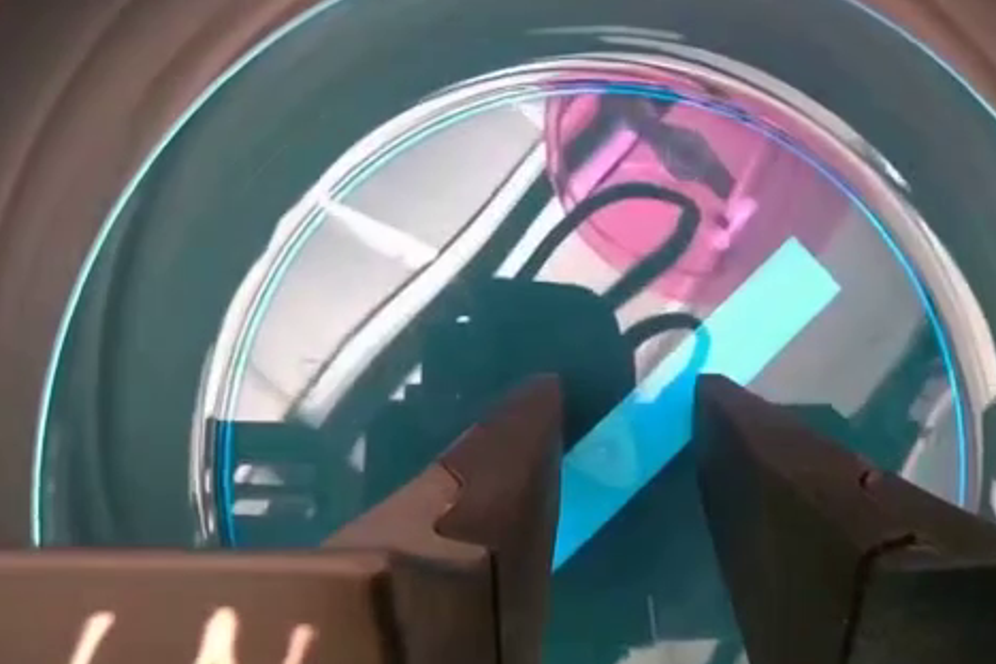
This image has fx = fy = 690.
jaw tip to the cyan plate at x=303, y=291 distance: 59 mm
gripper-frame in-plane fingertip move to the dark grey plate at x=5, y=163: 98 mm to the left, 39 mm up
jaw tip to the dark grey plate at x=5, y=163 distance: 105 mm
